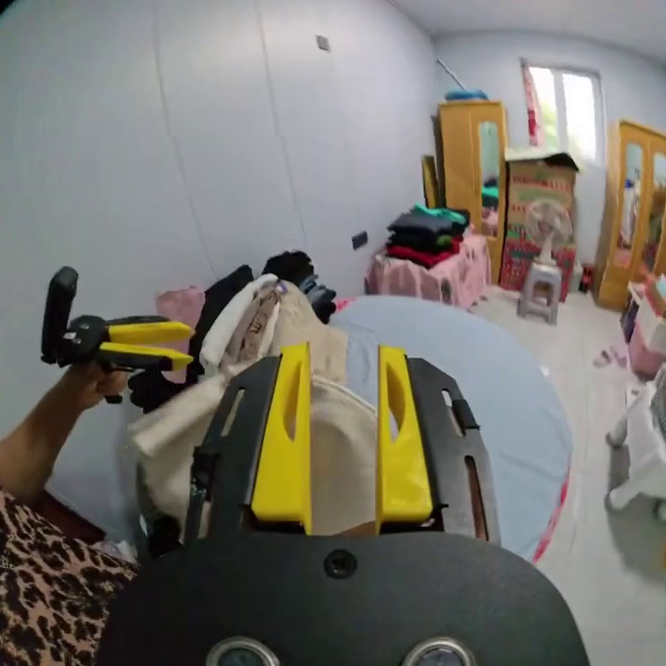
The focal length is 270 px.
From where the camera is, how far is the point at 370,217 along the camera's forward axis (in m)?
2.076

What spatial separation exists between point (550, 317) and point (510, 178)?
151.0 cm

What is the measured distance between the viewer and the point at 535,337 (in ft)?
6.673

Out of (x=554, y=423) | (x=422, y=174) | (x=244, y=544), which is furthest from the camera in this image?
(x=422, y=174)

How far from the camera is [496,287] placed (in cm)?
285.2

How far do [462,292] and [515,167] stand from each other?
5.254 feet

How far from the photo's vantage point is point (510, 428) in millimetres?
591

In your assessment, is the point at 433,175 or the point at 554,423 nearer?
the point at 554,423

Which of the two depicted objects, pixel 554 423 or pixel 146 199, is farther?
pixel 146 199

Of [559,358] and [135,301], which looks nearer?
[135,301]

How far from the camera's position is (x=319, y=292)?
119.4 centimetres

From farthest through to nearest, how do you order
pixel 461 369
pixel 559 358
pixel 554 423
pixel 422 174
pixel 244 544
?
pixel 422 174 > pixel 559 358 > pixel 461 369 > pixel 554 423 > pixel 244 544

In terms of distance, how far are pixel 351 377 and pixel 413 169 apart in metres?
2.477

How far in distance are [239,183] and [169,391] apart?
1042mm

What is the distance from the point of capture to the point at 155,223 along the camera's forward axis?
3.222 ft

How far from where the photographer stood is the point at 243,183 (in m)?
1.241

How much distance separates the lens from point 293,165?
1.434 metres

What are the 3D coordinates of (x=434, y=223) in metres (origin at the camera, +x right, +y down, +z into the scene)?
(0.733, -0.812, 1.826)

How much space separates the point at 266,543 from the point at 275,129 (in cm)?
173.6

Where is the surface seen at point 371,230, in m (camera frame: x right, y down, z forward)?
(0.311, -0.842, 2.129)

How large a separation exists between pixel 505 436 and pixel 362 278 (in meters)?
1.761

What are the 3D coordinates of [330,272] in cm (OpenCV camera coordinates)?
(-2.0, -42.7, 187.7)

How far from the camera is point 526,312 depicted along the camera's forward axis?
7.584 feet
